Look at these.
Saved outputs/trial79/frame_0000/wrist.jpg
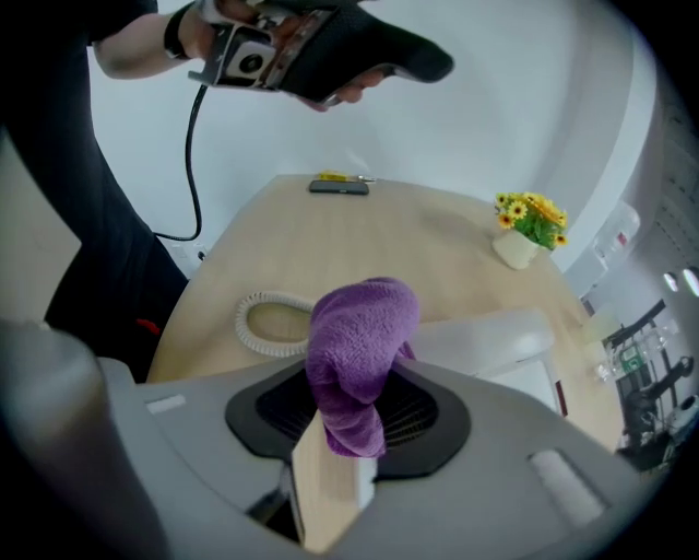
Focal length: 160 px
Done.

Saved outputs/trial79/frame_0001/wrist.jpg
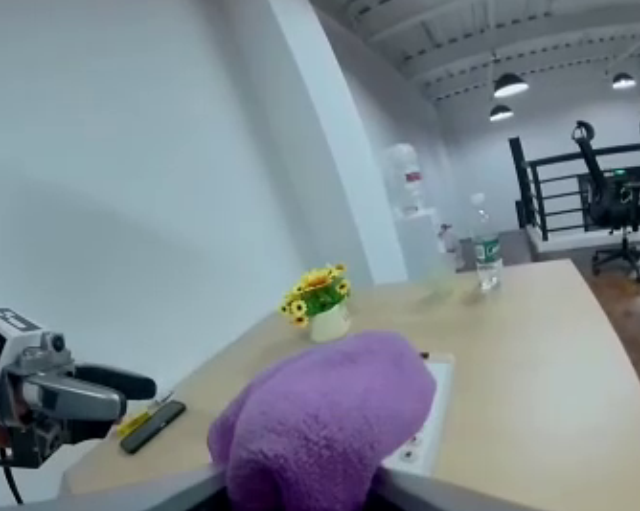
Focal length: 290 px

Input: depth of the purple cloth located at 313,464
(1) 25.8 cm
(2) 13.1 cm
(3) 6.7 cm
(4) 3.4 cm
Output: (3)
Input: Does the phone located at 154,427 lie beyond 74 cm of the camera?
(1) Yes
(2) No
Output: (2)
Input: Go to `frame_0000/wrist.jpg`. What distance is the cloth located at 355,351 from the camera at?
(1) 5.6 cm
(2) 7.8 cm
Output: (2)
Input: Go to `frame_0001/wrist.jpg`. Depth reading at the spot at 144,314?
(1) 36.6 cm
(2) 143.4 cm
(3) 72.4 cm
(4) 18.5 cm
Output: (3)
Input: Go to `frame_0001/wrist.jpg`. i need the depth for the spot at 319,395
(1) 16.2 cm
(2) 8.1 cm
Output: (2)
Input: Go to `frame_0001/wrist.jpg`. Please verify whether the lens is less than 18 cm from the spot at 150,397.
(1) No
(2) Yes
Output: (1)
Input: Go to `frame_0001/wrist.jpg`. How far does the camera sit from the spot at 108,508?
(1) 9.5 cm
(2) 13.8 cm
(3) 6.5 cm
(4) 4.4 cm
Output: (4)
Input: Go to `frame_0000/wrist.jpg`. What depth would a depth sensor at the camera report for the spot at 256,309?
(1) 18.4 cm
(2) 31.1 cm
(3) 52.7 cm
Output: (1)
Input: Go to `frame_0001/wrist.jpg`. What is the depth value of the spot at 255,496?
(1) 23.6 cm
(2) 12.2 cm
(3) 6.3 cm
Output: (3)
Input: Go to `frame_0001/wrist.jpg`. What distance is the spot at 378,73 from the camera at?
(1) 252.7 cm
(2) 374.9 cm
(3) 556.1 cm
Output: (2)
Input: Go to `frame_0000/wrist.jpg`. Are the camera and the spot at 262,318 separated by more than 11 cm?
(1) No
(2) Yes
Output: (2)
